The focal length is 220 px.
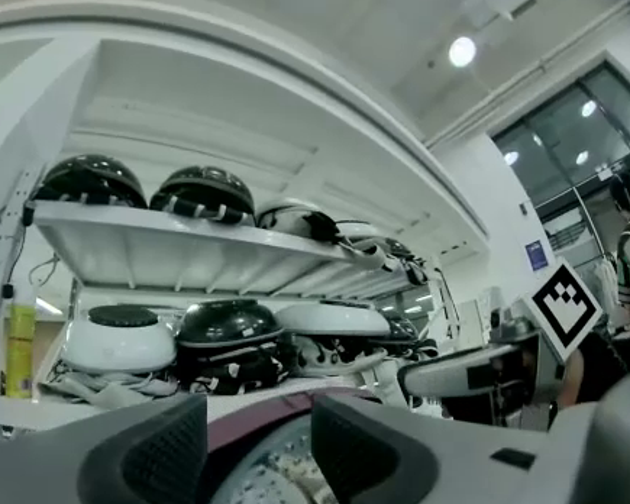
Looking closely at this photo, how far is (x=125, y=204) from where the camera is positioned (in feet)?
1.27

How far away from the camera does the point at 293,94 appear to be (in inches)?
38.96

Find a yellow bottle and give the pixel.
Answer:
[18,348]

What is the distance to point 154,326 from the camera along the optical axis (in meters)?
0.39

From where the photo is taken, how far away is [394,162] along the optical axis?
157.6 centimetres

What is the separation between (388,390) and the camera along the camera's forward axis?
63.4 cm

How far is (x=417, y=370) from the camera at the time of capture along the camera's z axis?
6.89 inches

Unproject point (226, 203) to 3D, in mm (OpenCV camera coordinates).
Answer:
(-217, -129, 524)

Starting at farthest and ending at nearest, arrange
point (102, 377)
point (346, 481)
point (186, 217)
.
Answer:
point (186, 217), point (102, 377), point (346, 481)

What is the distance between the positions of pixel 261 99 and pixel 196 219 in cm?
82.7

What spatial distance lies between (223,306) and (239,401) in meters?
0.24

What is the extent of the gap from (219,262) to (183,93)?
33.24 inches

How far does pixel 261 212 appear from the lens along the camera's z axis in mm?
790

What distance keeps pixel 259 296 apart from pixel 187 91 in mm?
1091

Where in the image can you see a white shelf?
(213, 254)

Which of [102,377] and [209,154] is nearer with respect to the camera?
[102,377]

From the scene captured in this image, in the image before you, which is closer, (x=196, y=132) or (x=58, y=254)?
(x=58, y=254)

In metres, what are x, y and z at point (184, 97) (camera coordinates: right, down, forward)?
(-0.569, -0.776, 0.843)

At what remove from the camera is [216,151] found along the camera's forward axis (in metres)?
1.42
